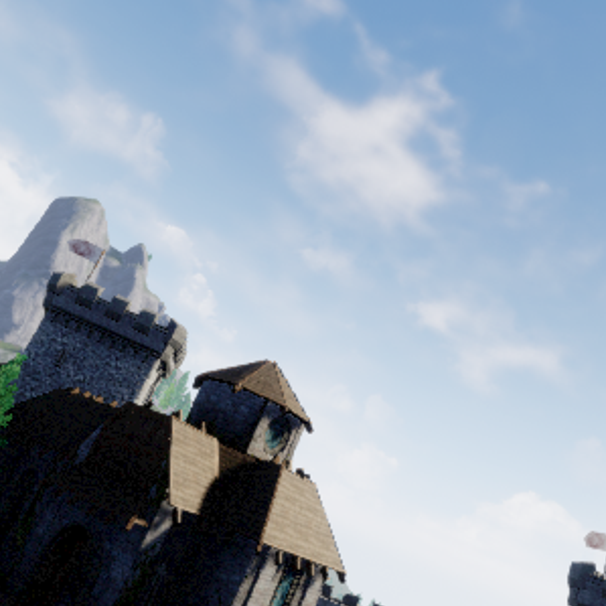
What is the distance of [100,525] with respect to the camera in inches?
1047

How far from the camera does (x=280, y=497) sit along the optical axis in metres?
27.7

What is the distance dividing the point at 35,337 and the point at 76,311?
12.4 feet

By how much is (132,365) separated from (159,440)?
29.9 metres

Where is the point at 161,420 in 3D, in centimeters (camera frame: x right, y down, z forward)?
(-583, 504, 2774)

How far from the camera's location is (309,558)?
27692mm

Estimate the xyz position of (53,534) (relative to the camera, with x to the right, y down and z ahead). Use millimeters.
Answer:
(-10150, 9642, 27380)

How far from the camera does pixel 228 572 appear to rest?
84.8ft

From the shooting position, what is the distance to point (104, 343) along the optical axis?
56.1 metres

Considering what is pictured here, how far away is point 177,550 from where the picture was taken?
26601 mm

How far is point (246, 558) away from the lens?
25761 millimetres

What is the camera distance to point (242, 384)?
30988 mm

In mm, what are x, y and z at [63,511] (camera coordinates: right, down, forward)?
(-9980, 8945, 28094)

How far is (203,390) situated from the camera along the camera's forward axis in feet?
106
